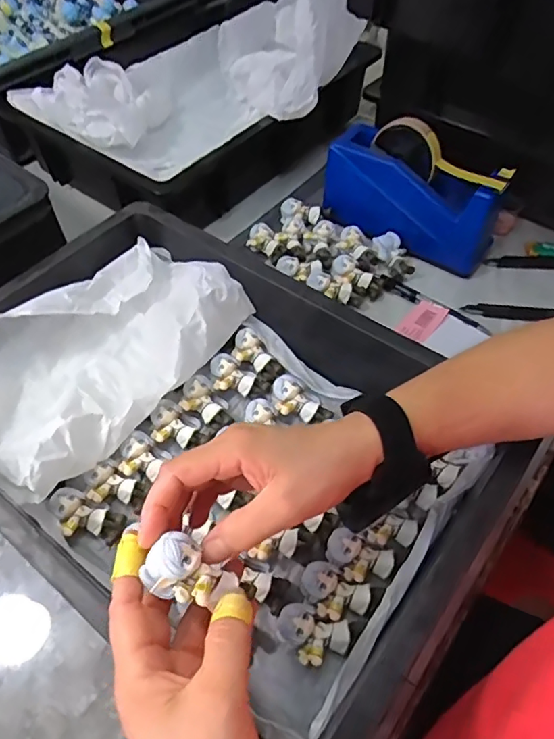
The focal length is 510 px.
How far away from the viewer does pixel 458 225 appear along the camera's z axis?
54.8 cm

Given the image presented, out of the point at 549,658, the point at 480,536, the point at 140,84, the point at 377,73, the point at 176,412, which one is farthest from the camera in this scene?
the point at 140,84

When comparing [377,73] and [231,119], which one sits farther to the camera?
[231,119]

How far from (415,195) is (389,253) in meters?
0.065

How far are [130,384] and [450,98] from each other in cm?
47.8

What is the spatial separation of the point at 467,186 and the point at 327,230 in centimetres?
15.6

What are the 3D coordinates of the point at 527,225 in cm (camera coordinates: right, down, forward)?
(28.5, -16.2, 60.2)

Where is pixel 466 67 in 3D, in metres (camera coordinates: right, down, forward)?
(0.193, -0.307, 0.550)

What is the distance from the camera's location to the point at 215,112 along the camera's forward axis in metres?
0.784

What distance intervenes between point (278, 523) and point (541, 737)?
0.507 feet

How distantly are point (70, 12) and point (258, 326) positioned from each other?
681 millimetres

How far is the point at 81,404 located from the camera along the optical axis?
43.1 centimetres

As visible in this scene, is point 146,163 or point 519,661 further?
point 146,163

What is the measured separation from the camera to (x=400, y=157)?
0.560m

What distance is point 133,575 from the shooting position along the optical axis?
258 millimetres

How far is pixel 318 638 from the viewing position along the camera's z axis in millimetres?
342

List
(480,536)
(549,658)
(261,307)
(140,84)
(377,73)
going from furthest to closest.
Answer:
(140,84)
(377,73)
(261,307)
(480,536)
(549,658)

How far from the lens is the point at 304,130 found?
73.7cm

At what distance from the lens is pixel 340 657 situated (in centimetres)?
35.0

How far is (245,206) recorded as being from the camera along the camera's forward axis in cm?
74.0

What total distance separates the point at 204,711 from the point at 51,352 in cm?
37.2

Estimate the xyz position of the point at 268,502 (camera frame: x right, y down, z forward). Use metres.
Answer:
(-0.005, 0.071, 0.269)
